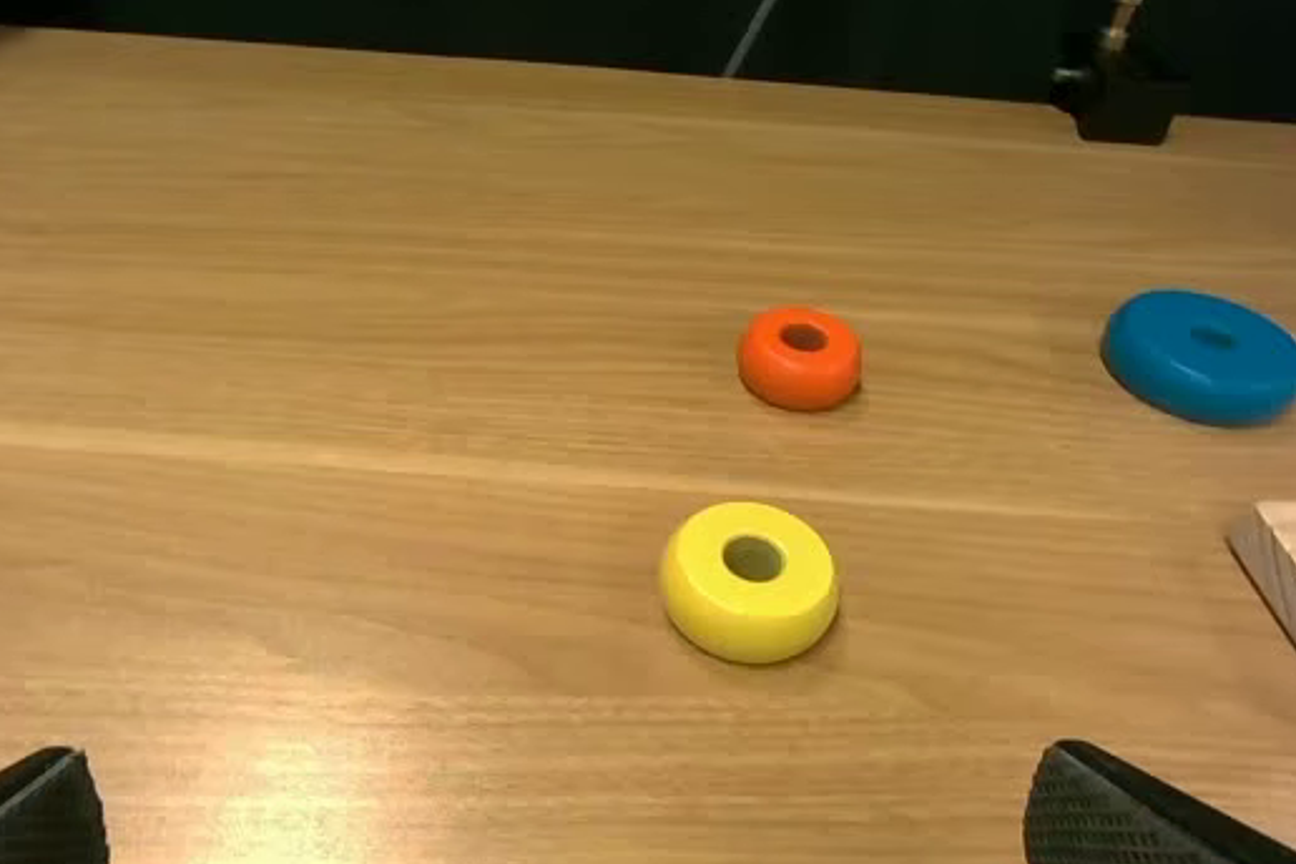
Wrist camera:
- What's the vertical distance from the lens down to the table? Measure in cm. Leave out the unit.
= 21.3
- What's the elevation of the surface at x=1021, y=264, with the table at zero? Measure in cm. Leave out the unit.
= 0.0
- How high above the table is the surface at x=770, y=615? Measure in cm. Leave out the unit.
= 1.9
